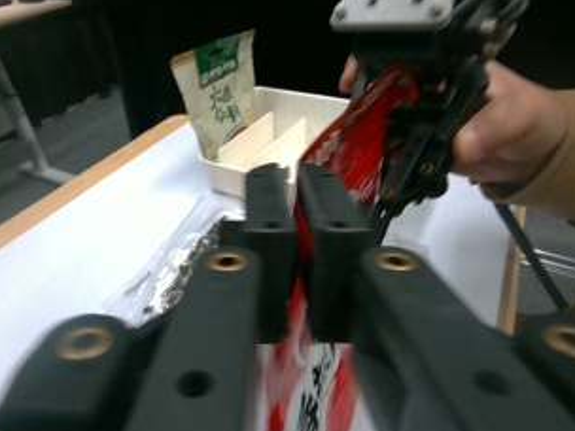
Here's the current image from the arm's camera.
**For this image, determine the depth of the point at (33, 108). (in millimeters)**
About 2231 millimeters.

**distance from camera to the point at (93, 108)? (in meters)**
About 2.520 meters.

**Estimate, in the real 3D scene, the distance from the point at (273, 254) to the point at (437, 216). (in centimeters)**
Approximately 43.1 centimeters.

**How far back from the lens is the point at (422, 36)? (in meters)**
About 0.201 meters from the camera.

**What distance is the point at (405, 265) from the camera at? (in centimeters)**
Close to 7.9 centimeters.

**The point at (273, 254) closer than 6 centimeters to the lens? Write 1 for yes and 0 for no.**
0

